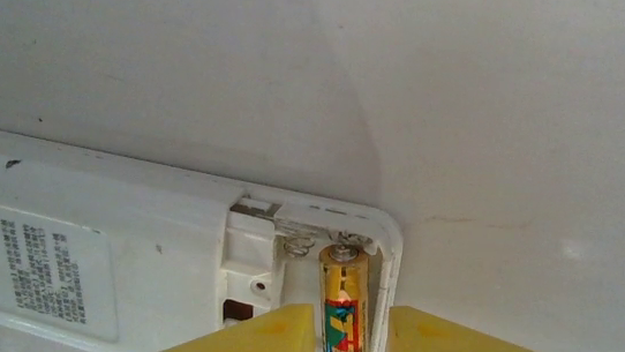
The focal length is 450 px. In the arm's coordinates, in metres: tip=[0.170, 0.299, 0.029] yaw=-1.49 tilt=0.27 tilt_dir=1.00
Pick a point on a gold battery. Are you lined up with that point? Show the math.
Gold battery: pixel (346, 344)
Going straight down, the gripper lands at: (352, 327)
Offset right in the picture: about -0.001 m
Offset up in the picture: about -0.004 m
Picture right, in the arm's axes = (cos(yaw), sin(yaw)) = (cos(-1.49), sin(-1.49)) = (0.081, -0.997)
Picture up, in the arm's axes = (-sin(yaw), cos(yaw)) = (0.997, 0.081)
Move = offset right * picture right + offset up * picture up = -0.001 * (0.081, -0.997) + (-0.004) * (0.997, 0.081) = (-0.004, 0.001) m
Target = tip + move = (0.170, 0.299) + (-0.004, 0.001) = (0.166, 0.300) m
Distance to move = sqrt((-0.004)^2 + 0.001^2) = 0.004 m
Lined up (within 0.02 m)? 0.004 < 0.02, so yes
